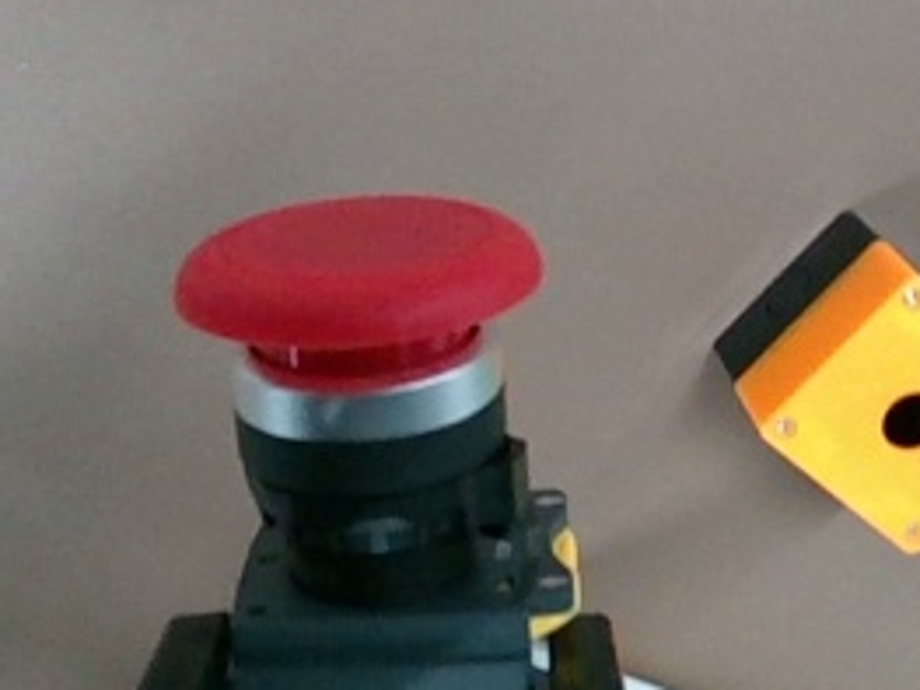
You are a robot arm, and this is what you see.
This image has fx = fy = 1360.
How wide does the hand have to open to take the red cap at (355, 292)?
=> About 3.8 cm
